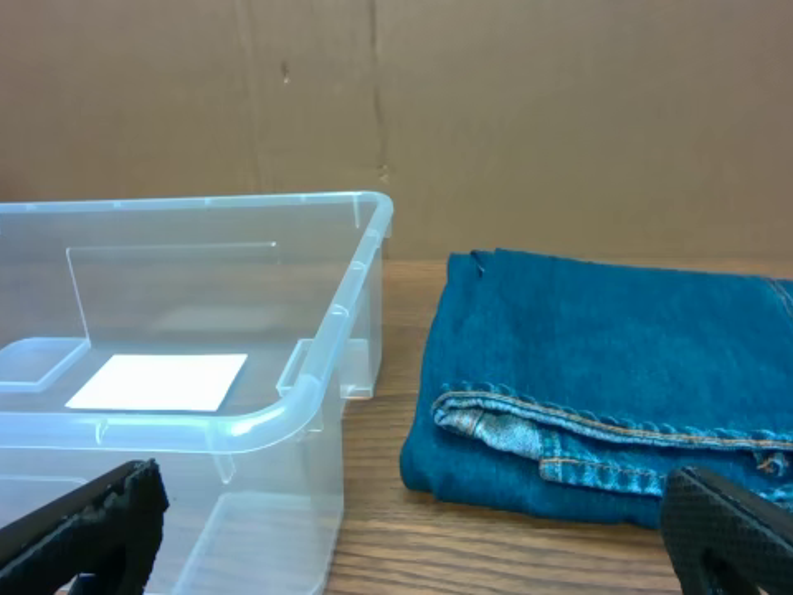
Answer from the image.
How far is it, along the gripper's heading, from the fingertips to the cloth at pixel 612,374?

8.5 inches.

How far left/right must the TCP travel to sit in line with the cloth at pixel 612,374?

4.9 inches right.

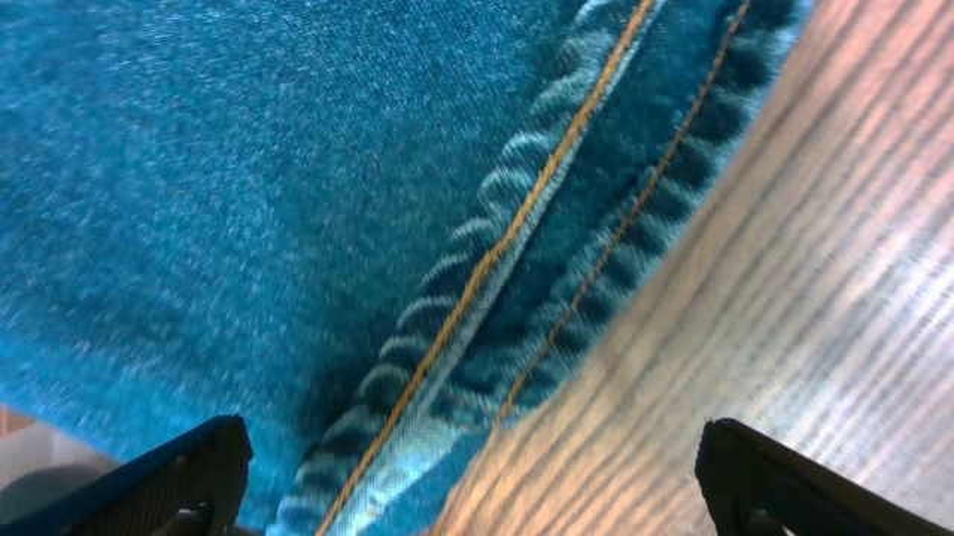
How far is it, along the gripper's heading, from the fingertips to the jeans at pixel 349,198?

1.5 inches.

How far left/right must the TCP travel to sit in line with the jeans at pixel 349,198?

1.1 inches left.

